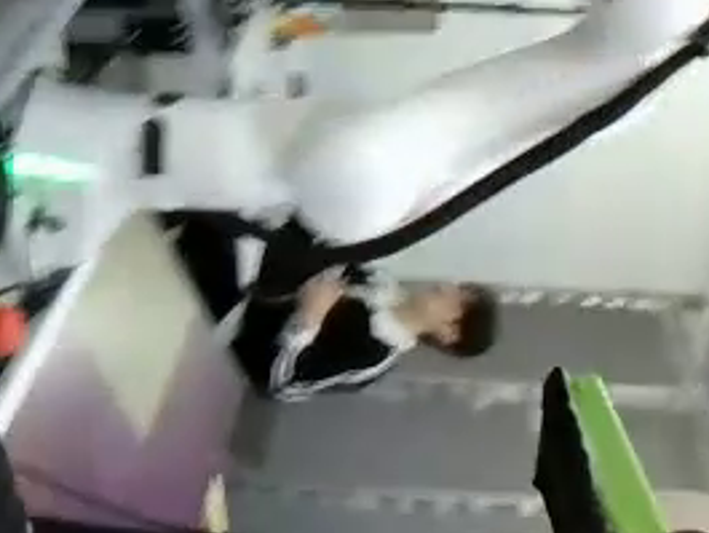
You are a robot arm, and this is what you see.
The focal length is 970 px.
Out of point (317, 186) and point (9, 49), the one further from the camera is point (317, 186).
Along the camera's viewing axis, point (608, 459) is 5 inches out.
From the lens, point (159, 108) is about 36 inches away.
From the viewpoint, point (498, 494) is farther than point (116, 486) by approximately 97 inches.
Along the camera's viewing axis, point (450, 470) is 138 inches out.
